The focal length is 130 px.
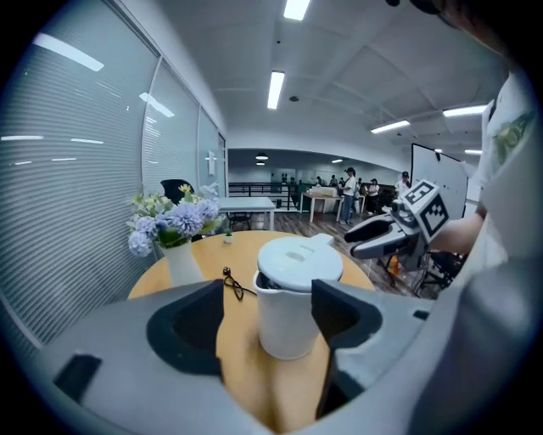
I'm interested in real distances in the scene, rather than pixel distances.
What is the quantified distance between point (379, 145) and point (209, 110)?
5.751 metres

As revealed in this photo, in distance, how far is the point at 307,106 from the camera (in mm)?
3176

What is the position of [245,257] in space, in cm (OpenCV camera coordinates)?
(-12.5, 20.4, 61.4)

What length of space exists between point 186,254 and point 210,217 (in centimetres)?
12.6

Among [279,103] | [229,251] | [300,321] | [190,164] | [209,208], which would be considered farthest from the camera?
[279,103]

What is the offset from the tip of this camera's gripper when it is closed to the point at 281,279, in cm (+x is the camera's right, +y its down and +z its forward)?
(0.5, 2.2, 3.5)

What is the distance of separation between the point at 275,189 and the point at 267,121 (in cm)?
250.6

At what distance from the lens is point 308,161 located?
4.919 meters

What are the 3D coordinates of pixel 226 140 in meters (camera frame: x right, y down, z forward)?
(-1.328, -2.282, 3.369)

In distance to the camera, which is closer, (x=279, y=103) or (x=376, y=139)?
(x=279, y=103)

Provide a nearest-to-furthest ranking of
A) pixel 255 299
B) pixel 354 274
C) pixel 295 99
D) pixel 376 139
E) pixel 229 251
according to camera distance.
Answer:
pixel 255 299 → pixel 354 274 → pixel 229 251 → pixel 295 99 → pixel 376 139

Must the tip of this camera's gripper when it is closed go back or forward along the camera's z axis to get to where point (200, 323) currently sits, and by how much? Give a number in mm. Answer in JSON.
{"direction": "back", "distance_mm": 54}

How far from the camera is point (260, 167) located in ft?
16.683

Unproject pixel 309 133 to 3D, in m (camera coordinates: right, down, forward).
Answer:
(1.232, -2.657, 3.564)

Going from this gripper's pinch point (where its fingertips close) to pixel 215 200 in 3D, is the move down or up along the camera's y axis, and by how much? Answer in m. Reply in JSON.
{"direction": "up", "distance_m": 0.087}

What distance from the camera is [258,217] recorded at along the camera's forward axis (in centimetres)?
385.8

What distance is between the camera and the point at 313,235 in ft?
8.720

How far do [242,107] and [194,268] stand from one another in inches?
177.35

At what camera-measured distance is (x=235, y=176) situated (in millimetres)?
5142

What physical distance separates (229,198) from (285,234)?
1955mm

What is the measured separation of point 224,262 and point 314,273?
525 mm

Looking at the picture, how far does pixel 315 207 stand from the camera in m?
4.447

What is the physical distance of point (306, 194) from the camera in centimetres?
390.5

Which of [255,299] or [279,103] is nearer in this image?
[255,299]

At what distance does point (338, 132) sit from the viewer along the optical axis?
3.545 meters

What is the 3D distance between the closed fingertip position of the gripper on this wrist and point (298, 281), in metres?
0.045

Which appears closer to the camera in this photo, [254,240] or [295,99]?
[254,240]
